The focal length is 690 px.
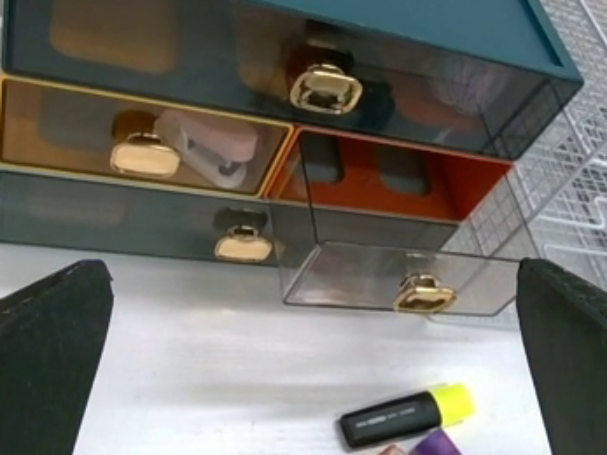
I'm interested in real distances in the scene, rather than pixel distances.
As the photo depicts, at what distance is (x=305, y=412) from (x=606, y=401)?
0.390 meters

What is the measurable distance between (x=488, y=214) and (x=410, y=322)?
11.7cm

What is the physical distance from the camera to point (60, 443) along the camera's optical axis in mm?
128

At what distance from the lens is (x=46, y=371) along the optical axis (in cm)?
12.2

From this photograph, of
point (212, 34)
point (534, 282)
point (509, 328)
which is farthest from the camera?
point (509, 328)

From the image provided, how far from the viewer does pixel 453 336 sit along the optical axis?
0.563 meters

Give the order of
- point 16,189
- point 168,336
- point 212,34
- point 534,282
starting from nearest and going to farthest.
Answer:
point 534,282
point 212,34
point 16,189
point 168,336

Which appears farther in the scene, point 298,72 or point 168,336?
point 168,336

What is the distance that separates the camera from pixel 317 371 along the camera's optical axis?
49.8cm

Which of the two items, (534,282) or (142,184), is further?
(142,184)

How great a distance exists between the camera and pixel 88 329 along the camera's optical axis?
142 mm

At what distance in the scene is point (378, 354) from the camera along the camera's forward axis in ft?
1.723

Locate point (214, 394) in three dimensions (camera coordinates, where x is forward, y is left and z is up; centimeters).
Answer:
(45.9, 5.8, -11.0)

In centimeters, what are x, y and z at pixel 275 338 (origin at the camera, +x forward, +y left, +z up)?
(50.2, 2.0, -8.0)

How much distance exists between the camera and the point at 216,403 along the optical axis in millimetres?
456

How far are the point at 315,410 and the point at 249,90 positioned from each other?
0.228m

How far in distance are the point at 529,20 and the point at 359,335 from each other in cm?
26.0

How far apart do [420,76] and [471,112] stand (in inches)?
2.03

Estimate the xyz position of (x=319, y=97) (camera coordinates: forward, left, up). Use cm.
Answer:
(37.9, -0.9, 7.3)

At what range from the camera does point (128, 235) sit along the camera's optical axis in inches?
18.72

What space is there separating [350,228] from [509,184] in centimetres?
11.7

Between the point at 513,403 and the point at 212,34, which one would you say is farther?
the point at 513,403

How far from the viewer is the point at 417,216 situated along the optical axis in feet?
1.660
